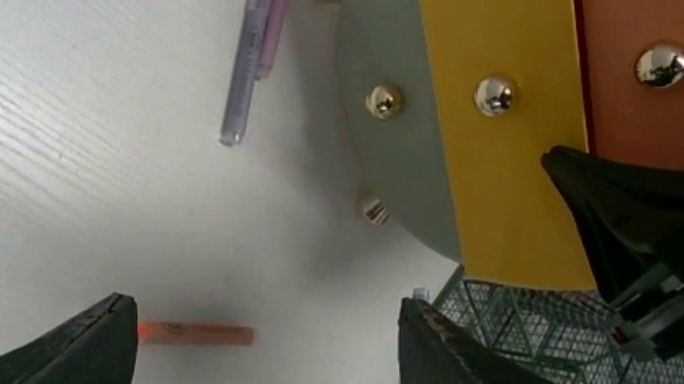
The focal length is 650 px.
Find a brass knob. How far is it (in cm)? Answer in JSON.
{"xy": [663, 64], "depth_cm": 27.7}
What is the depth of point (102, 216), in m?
0.33
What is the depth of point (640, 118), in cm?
29.6
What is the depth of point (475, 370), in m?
0.10
